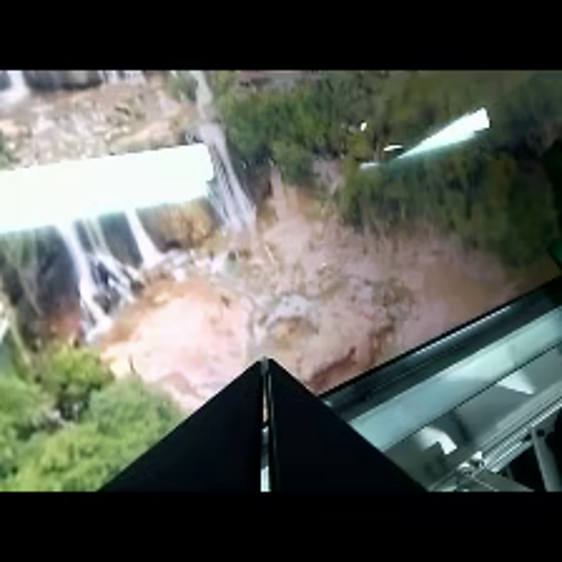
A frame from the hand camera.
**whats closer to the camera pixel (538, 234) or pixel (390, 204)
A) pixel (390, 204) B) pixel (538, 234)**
A

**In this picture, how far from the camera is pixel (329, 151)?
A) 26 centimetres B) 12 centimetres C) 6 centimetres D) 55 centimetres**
D

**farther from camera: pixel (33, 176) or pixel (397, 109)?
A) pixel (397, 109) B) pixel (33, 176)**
A

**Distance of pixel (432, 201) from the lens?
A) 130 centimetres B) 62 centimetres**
B

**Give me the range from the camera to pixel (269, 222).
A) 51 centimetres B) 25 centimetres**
A

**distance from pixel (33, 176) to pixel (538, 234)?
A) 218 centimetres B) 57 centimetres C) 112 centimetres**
B

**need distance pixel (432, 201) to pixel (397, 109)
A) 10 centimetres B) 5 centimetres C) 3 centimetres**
A

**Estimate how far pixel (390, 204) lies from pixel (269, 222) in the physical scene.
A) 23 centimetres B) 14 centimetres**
B

